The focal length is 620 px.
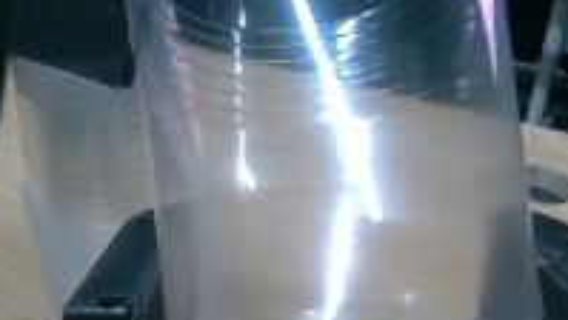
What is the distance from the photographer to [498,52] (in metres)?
0.083

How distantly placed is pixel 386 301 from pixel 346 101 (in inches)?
1.00

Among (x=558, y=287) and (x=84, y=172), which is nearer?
(x=558, y=287)

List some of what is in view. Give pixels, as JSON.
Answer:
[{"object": "clear cup", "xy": [332, 141]}]

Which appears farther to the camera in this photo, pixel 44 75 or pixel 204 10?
pixel 44 75

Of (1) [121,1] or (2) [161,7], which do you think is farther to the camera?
(1) [121,1]

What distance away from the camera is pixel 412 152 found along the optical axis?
0.079m

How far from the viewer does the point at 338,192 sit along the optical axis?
7.8cm

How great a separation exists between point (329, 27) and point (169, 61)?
0.83 inches

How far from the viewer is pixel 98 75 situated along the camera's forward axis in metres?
0.158

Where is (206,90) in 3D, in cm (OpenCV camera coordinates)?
(-1.0, -0.9, 8.0)

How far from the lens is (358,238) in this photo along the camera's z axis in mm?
77

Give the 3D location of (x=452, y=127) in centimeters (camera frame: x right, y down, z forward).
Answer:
(2.1, -0.4, 8.0)

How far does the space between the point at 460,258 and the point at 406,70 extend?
25mm

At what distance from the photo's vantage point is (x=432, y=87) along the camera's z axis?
8.0 centimetres

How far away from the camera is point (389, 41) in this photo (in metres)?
0.080

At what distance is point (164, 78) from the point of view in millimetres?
82
